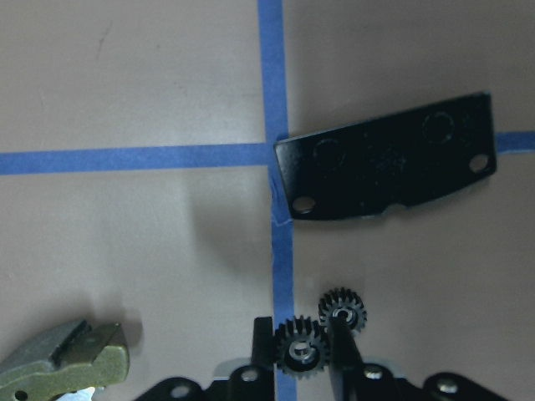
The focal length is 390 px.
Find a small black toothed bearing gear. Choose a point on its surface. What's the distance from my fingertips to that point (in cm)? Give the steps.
Where the fingertips would meet: at (299, 340), depth ~ 16.0 cm
Small black toothed bearing gear: at (302, 342), depth ~ 14.9 cm
Ahead = object depth - fingertip depth = 14.9 - 16.0 = -1.1 cm
Right of the fingertips ~ 0.0 cm
Down from the fingertips ~ -0.4 cm
Distance = sqrt(ahead**2 + right**2 + down**2) = sqrt((-1.1)**2 + 0.0**2 + (-0.4)**2) = 1.2 cm
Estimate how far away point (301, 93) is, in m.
0.164
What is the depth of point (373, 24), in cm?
15.8
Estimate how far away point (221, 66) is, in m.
0.162
